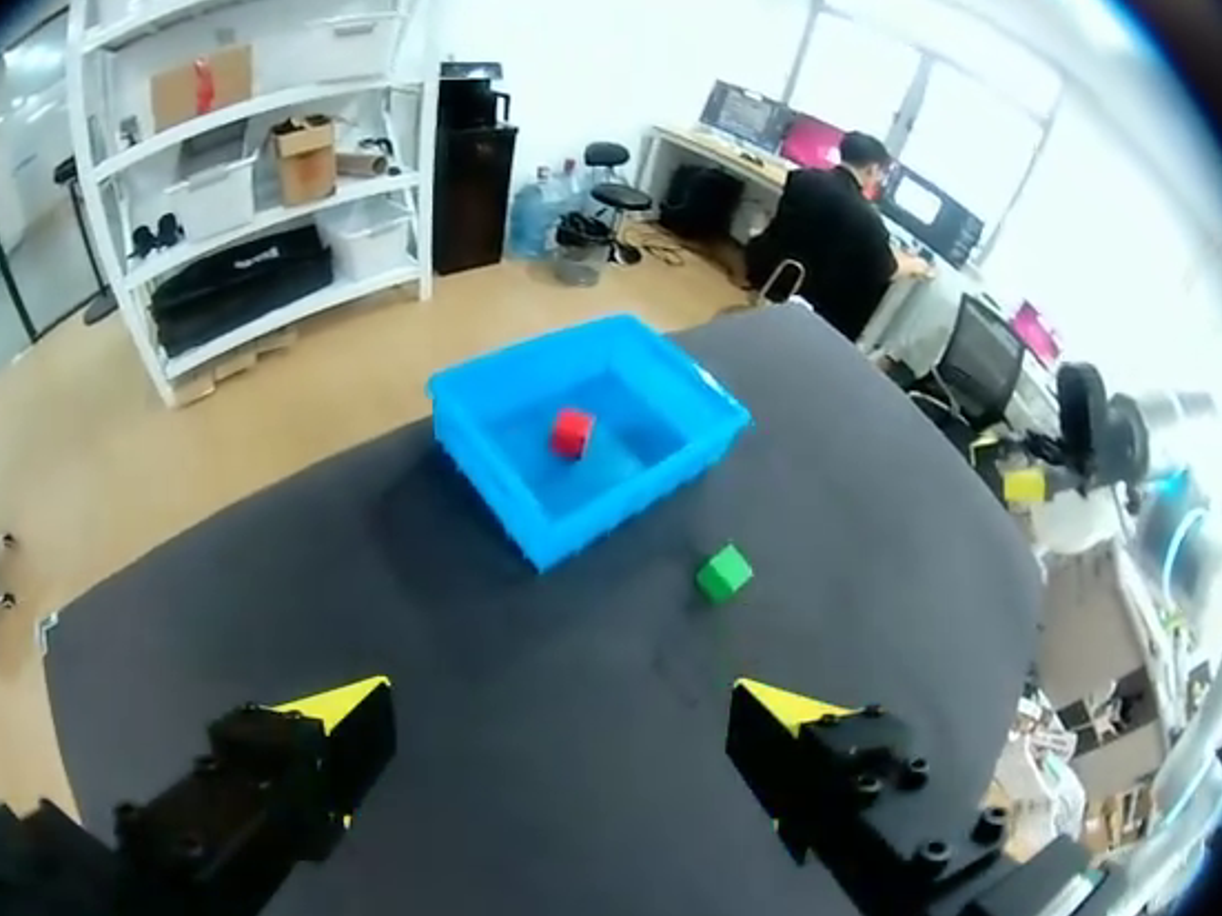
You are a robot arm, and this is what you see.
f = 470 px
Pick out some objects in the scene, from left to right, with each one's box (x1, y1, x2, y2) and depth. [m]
black case: [151, 224, 333, 357]; 1.146 m
white metal shelf: [164, 262, 421, 381]; 1.454 m
white storage box: [317, 197, 413, 282]; 1.353 m
blue plastic bin: [428, 315, 750, 572]; 0.455 m
red cube: [550, 408, 594, 459]; 0.387 m
black stool: [583, 142, 654, 266]; 1.864 m
green cube: [696, 543, 754, 603]; 0.338 m

